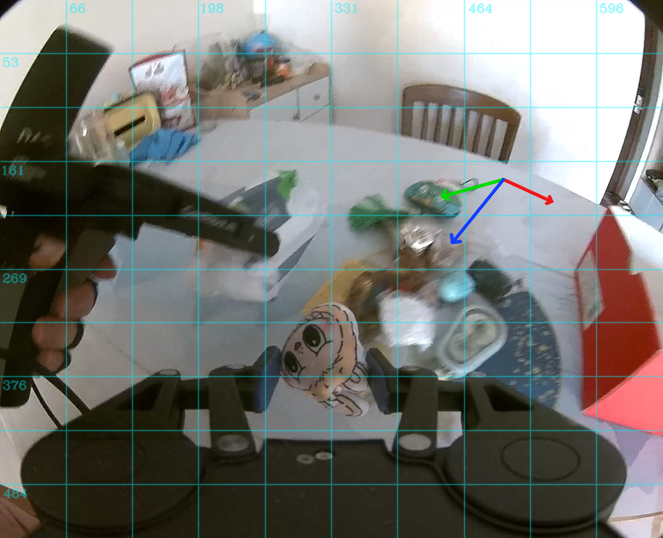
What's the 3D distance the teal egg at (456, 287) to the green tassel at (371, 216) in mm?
151 mm.
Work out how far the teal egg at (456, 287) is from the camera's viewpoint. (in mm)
278 mm.
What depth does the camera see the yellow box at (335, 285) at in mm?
270 mm.
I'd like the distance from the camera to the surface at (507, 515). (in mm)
32 mm.
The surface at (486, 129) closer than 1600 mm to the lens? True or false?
True.
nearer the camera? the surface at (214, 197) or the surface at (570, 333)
The surface at (570, 333).
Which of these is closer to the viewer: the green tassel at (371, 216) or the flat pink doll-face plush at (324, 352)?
The flat pink doll-face plush.
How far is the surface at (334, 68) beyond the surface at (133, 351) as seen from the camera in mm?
814 mm.
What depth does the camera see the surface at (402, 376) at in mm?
100 mm.
